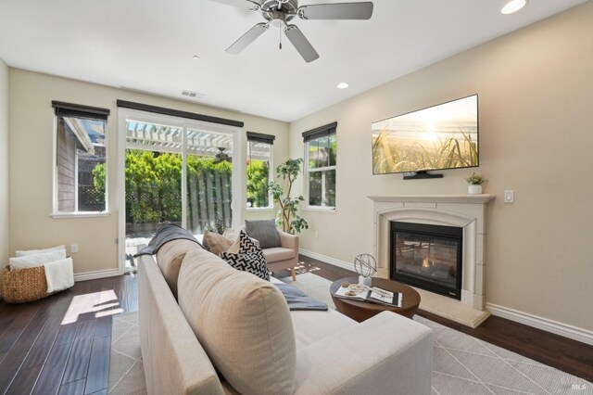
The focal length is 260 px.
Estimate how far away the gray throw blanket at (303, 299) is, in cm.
177.2
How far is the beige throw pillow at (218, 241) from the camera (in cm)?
215.2
